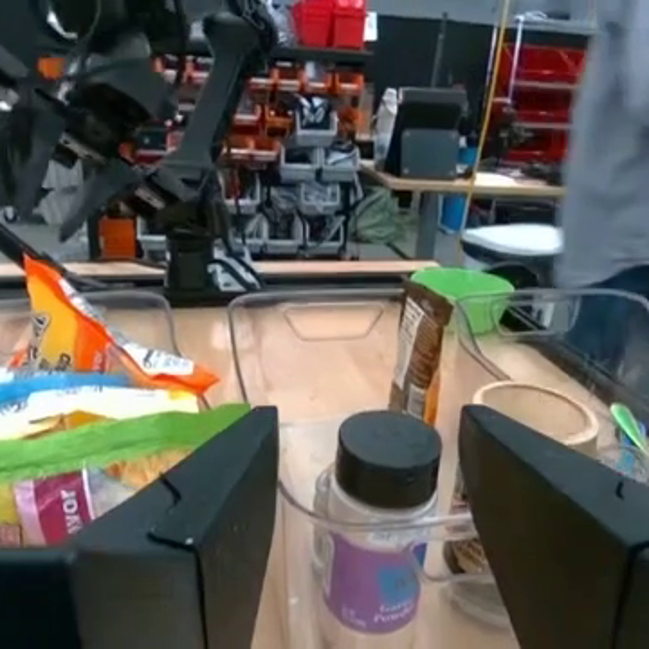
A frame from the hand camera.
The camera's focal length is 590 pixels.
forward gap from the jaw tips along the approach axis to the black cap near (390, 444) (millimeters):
116
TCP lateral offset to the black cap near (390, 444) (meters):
right by 0.02
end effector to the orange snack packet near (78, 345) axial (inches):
8
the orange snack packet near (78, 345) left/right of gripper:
left
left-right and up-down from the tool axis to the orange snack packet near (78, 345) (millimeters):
left by 137 and down by 64
